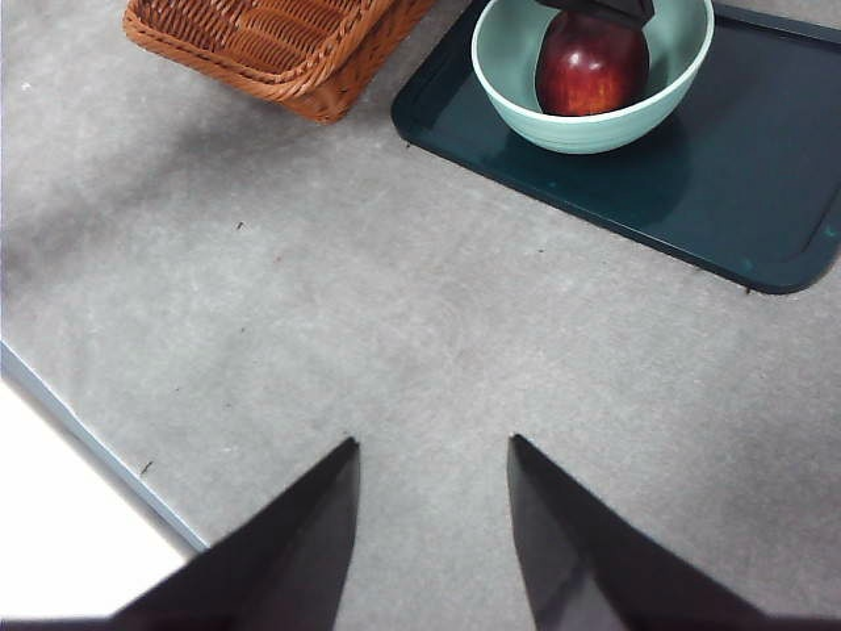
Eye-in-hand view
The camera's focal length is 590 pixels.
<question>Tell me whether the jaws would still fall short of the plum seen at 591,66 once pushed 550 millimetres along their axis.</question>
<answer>No</answer>
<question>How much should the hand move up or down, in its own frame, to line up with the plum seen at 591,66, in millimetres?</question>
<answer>Move 80 millimetres up.</answer>
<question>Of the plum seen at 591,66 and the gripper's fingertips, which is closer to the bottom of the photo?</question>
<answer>The gripper's fingertips are nearer the bottom of the photo than the plum seen at 591,66.</answer>
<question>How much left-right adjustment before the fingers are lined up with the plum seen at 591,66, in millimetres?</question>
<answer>Approximately 81 millimetres right.</answer>
